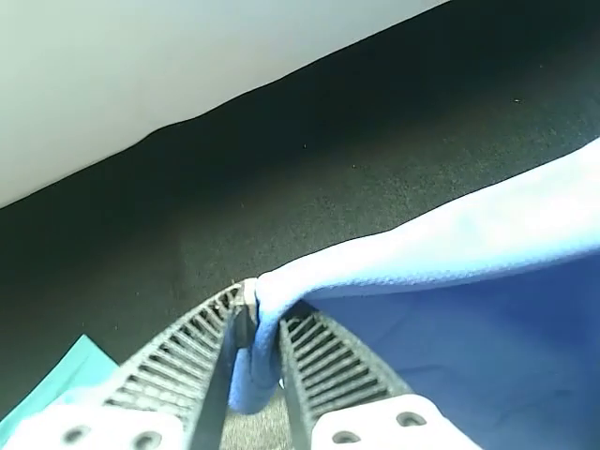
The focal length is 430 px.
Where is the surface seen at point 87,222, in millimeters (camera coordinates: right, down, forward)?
(-185, 4, 392)

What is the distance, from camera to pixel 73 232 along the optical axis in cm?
39.2

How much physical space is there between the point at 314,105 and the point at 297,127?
0.024 m

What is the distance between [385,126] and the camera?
1.122ft

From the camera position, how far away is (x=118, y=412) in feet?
0.243

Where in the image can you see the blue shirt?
(450, 282)

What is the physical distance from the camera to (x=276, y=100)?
38.2 centimetres

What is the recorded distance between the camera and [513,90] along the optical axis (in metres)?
0.322

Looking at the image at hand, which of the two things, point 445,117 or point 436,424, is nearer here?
point 436,424

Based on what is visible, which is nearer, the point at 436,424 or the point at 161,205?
the point at 436,424

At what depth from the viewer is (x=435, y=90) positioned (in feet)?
1.118

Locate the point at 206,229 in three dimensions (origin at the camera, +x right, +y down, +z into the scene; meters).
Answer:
(-0.069, 0.009, 0.353)

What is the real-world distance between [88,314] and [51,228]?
0.101 meters

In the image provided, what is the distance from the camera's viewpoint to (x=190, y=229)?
0.357 metres

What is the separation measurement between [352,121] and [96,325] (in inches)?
10.61

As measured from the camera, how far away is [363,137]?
13.54 inches

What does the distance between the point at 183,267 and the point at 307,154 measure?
0.137 m
